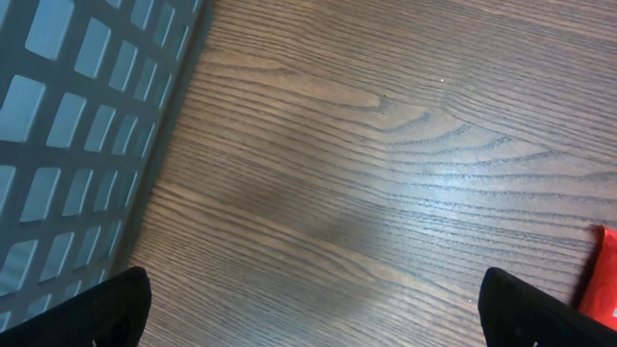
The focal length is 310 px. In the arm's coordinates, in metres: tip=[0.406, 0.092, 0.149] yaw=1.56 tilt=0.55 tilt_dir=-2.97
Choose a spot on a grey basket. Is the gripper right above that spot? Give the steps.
Grey basket: at (99, 54)
Going straight down, the gripper lands at: (329, 232)
Gap right in the image ≈ -0.104 m
Gap up in the image ≈ 0.093 m
Image right, in the arm's axes = (cos(yaw), sin(yaw)) = (cos(1.56), sin(1.56)) = (0.011, 1.000)
Image up, in the arm's axes = (-sin(yaw), cos(yaw)) = (-1.000, 0.011)
Move = gap right * image right + gap up * image up = -0.104 * (0.011, 1.000) + 0.093 * (-1.000, 0.011) = (-0.094, -0.103) m
Goal = tip + move = (0.406, 0.092) + (-0.094, -0.103) = (0.312, -0.011) m
Length of the move = sqrt((-0.094)^2 + (-0.103)^2) = 0.139 m
Lined up (within 0.02 m)? 0.139 >= 0.02, so no
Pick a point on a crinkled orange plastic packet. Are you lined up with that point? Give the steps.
Crinkled orange plastic packet: at (599, 304)
Going straight down, the gripper lands at: (329, 232)
Gap right in the image ≈ 0.181 m
Gap up in the image ≈ -0.042 m
Image right, in the arm's axes = (cos(yaw), sin(yaw)) = (cos(1.56), sin(1.56)) = (0.011, 1.000)
Image up, in the arm's axes = (-sin(yaw), cos(yaw)) = (-1.000, 0.011)
Move = gap right * image right + gap up * image up = 0.181 * (0.011, 1.000) + (-0.042) * (-1.000, 0.011) = (0.044, 0.181) m
Goal = tip + move = (0.406, 0.092) + (0.044, 0.181) = (0.450, 0.273) m
Length of the move = sqrt(0.044^2 + 0.181^2) = 0.186 m
Lined up (within 0.02 m)? 0.186 >= 0.02, so no
